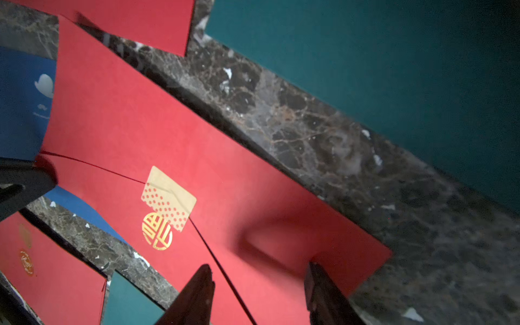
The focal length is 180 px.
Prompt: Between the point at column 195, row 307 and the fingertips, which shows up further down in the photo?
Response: The point at column 195, row 307.

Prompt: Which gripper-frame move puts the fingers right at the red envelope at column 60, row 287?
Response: Left: 19.8 cm; down: 9.3 cm; forward: 4.8 cm.

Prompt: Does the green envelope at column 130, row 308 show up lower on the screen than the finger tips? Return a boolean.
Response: True.

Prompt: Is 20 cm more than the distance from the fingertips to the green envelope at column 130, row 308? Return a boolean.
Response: True

